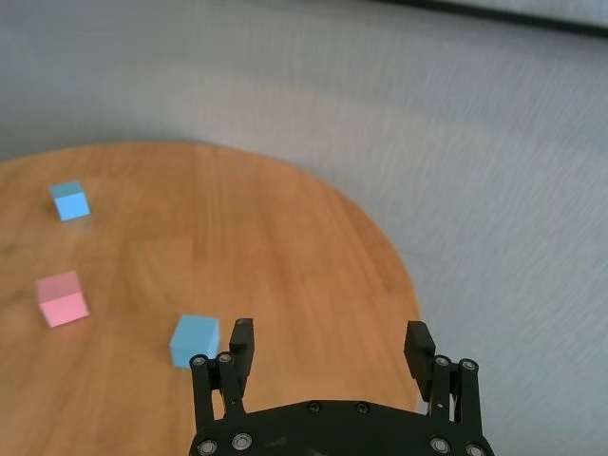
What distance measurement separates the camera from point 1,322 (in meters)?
0.32

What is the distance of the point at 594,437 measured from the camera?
76.5 cm

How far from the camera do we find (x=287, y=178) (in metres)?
0.56

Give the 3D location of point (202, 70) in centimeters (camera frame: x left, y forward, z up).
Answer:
(14.9, 55.1, 23.5)

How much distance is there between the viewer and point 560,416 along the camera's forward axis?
0.76 m

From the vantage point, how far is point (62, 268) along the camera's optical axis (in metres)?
0.37

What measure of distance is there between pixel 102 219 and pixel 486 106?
1.611 feet

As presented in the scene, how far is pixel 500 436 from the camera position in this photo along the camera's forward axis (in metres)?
0.85

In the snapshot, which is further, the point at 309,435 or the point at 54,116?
the point at 54,116

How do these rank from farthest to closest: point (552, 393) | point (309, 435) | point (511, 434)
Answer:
point (511, 434)
point (552, 393)
point (309, 435)

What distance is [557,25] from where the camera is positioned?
1.257ft

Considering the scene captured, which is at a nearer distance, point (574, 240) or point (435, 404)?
point (435, 404)

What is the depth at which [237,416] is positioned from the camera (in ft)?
0.35

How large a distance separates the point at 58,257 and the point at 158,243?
97mm

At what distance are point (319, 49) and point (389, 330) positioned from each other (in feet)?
1.19

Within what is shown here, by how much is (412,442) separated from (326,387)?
215 millimetres

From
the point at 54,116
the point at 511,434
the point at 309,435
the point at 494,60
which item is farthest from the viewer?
the point at 511,434

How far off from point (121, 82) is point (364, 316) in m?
0.54

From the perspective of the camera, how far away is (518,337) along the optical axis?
0.67 m

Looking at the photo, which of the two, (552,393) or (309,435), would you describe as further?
(552,393)

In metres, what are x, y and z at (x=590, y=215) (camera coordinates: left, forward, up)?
(-0.396, 0.513, 0.021)

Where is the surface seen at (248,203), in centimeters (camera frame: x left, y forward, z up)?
(7.3, 49.4, 3.5)

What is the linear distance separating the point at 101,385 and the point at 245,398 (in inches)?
4.35
